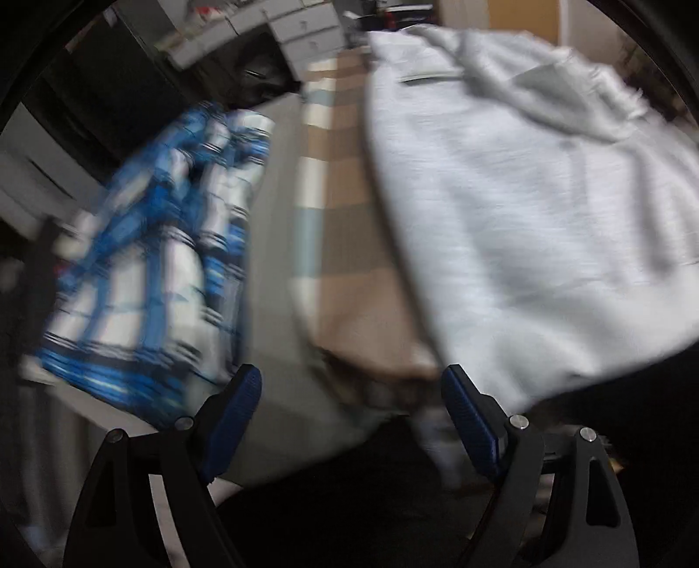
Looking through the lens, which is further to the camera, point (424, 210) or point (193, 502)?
point (424, 210)

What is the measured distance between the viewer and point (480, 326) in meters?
0.125

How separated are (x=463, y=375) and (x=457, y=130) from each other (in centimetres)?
19.3

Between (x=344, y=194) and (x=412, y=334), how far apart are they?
118mm

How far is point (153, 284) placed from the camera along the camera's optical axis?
13.1cm

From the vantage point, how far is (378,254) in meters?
0.164

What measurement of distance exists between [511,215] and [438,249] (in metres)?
0.054

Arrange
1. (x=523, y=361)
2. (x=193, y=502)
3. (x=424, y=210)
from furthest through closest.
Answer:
(x=424, y=210) > (x=523, y=361) > (x=193, y=502)

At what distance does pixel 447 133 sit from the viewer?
18.1 centimetres

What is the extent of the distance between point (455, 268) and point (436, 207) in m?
0.042

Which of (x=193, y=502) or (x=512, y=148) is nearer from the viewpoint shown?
(x=193, y=502)

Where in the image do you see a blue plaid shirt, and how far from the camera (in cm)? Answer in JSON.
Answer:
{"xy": [149, 271], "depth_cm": 13.4}

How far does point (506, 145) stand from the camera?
0.166 m

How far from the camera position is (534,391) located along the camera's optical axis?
10.7cm

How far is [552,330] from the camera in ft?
0.363

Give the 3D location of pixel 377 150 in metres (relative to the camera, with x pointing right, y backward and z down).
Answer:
(0.020, -0.184, -0.111)

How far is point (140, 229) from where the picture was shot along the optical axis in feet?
0.454

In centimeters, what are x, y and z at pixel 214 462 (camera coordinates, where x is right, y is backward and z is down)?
(-4.0, -6.1, 4.9)
